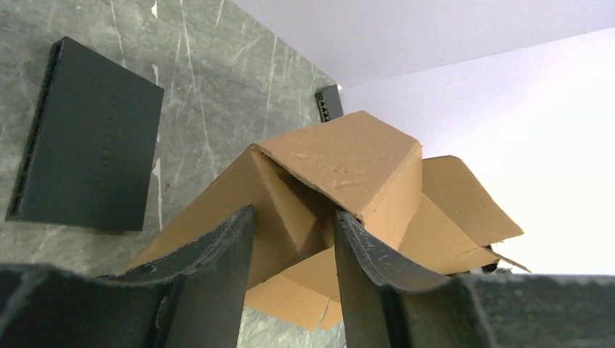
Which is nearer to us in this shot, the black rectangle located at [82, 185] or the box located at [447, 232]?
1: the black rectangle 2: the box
1
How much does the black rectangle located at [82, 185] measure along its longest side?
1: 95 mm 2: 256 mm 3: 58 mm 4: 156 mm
4
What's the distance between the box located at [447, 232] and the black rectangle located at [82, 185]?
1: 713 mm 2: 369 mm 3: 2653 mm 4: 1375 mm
2
